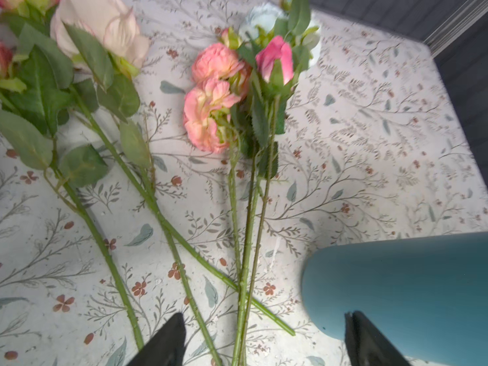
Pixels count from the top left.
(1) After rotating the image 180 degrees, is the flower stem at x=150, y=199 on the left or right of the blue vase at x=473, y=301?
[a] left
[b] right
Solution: b
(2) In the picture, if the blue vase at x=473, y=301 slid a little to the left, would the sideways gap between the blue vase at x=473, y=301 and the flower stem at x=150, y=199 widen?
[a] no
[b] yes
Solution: a
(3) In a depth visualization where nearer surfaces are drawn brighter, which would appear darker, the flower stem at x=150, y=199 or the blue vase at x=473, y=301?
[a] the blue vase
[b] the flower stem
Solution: b
